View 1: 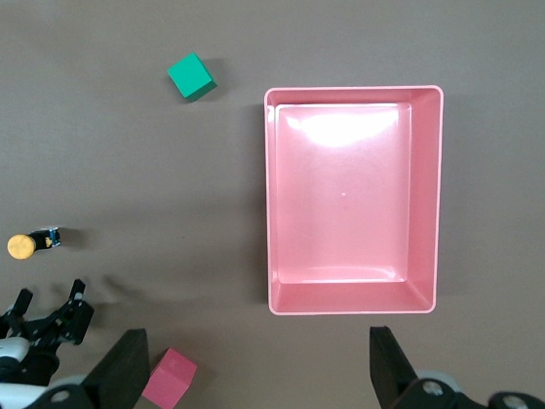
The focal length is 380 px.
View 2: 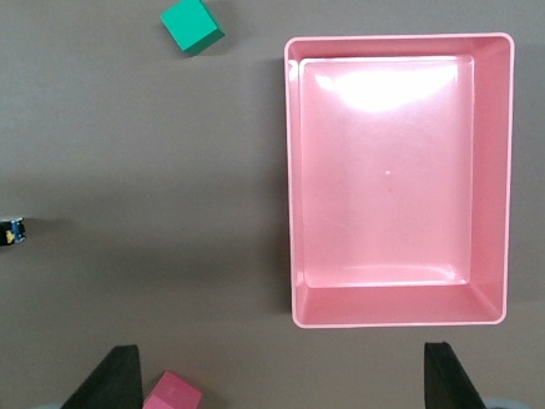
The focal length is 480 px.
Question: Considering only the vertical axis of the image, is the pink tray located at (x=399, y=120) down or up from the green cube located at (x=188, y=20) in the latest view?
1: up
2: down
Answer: 2: down

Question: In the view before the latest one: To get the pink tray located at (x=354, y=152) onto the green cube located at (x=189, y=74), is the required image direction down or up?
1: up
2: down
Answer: 1: up

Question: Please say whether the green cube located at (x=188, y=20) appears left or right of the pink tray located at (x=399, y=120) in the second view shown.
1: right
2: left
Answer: 2: left

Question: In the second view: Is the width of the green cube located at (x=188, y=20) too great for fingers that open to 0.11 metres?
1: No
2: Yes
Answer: 1: No

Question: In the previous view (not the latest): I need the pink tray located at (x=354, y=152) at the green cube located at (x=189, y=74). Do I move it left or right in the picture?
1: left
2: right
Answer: 1: left

